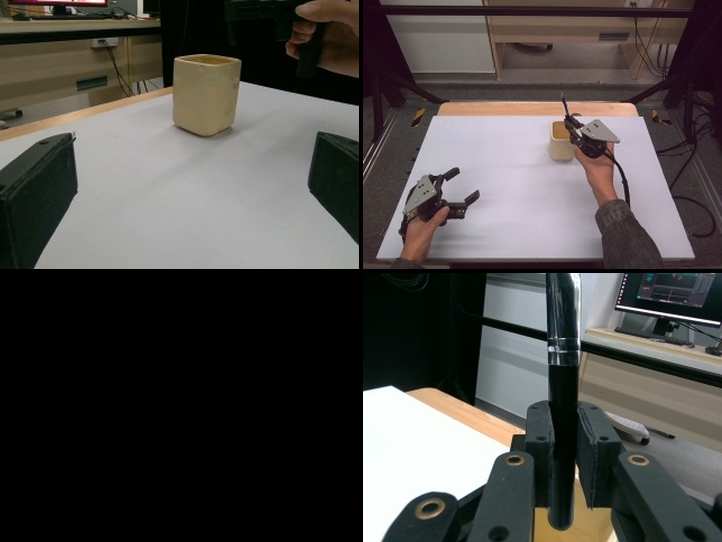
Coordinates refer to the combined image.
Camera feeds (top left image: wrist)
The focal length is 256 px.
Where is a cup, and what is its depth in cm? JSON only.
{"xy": [206, 93], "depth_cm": 35.0}
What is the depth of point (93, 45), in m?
1.501
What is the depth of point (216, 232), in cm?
21.9
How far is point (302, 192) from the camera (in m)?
0.270
